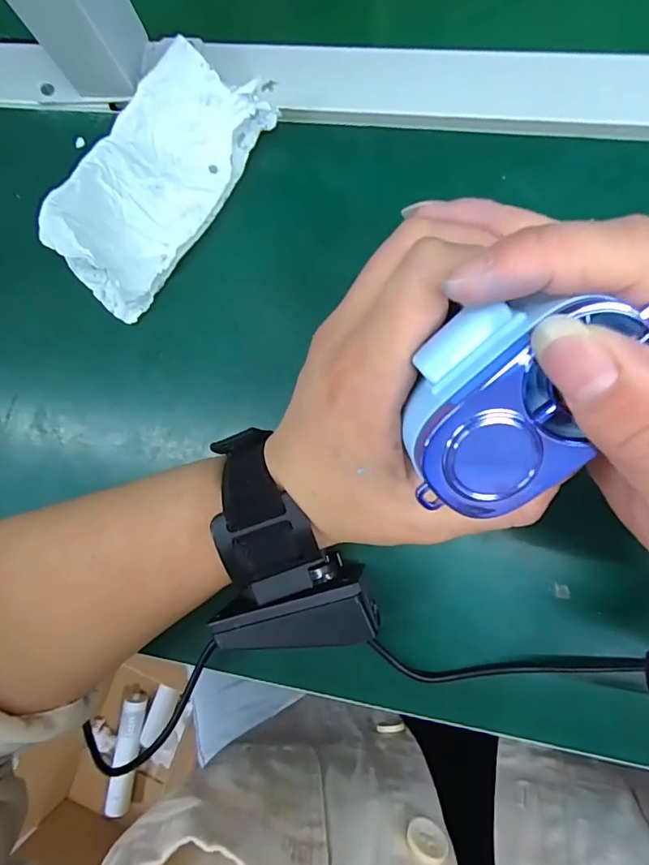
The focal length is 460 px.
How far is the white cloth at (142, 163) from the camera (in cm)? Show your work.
Edges: (264, 81), (99, 302)
Real size ≈ 14.9 cm
Size in the image = √((264 − 99)² + (302 − 81)²) = 276 px
Depth = focal length × real size ÷ size in the image = 460 × 14.9 ÷ 276 = 24.8 cm
